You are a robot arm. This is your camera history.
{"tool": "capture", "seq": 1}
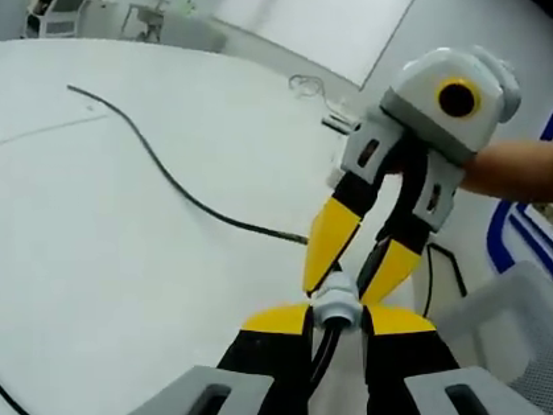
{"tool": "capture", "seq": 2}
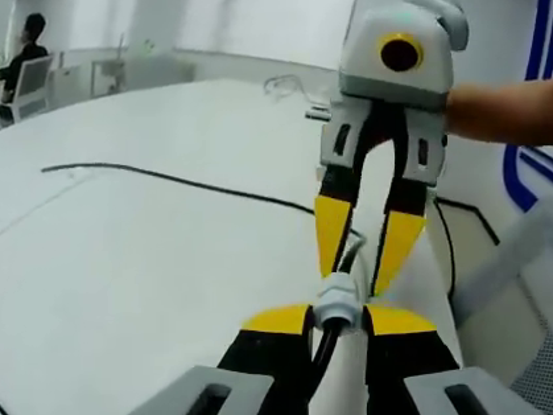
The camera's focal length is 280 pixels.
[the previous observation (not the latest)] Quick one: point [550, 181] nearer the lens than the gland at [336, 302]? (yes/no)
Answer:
No
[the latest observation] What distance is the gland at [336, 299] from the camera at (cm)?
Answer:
Roughly 10.8 cm
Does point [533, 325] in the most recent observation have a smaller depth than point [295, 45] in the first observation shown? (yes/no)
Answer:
Yes
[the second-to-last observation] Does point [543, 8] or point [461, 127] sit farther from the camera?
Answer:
Point [543, 8]
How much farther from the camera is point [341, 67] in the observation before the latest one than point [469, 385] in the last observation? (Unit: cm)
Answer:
201.2 cm
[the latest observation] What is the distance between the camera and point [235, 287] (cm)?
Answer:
Roughly 27.2 cm
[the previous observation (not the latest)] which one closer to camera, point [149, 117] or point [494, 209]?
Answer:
Point [149, 117]
